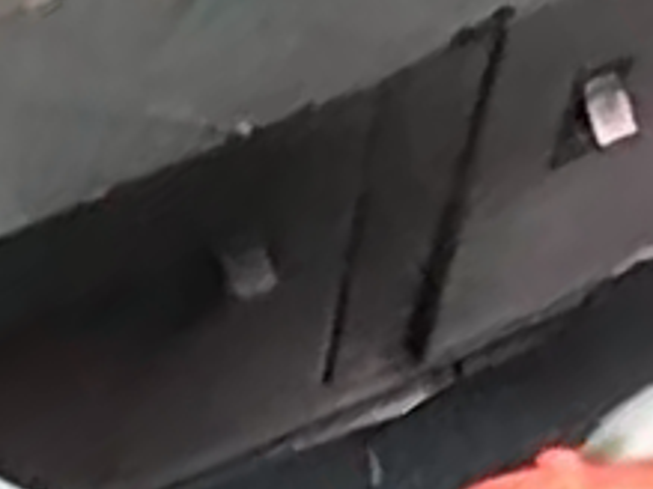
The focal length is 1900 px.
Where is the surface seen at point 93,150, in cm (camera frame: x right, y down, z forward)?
(-5.1, -2.0, 41.2)

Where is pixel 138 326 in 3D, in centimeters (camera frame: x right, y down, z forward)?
(-8.8, 3.8, 88.5)

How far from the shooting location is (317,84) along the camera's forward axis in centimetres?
44.2

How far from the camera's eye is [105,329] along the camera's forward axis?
885mm

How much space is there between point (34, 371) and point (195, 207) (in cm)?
12.1

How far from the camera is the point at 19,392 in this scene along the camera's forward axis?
0.90m

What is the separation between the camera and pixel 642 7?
2.486 ft

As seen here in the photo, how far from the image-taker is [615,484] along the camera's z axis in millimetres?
378

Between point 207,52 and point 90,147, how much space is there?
3.4 centimetres

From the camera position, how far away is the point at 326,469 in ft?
2.01

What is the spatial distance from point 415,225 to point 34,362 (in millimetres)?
192

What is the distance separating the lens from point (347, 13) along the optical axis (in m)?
0.42

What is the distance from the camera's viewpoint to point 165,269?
86.6 centimetres

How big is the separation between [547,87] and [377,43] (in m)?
0.36

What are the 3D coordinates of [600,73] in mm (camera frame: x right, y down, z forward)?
(111, -69, 785)

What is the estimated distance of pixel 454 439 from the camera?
62.5 centimetres
